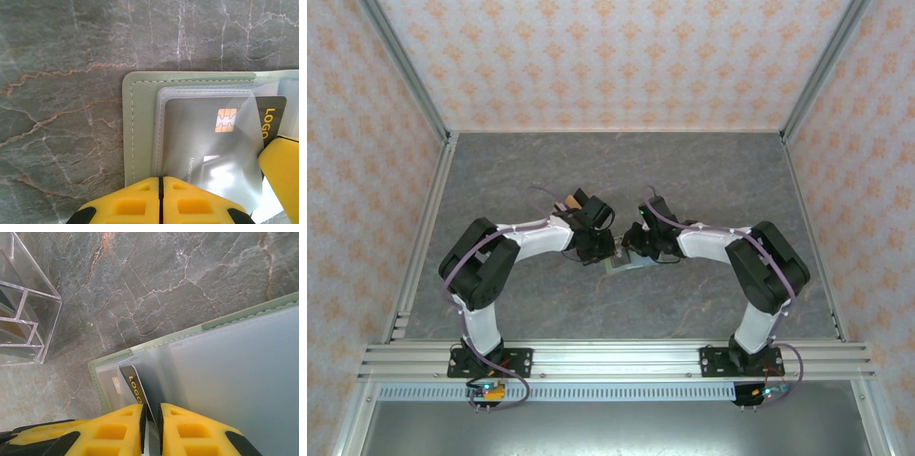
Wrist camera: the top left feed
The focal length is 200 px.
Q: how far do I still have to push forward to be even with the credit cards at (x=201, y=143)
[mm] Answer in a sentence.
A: Along the tool axis, the credit cards at (x=201, y=143) sits beyond the tool tip by 8 mm.
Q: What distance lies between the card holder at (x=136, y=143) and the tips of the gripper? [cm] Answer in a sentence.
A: The gap between the jaw tips and the card holder at (x=136, y=143) is about 2.6 cm.
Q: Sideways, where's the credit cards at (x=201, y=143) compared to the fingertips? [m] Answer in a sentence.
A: I need to move sideways to line up with the credit cards at (x=201, y=143), and the move is 0.019 m to the right.
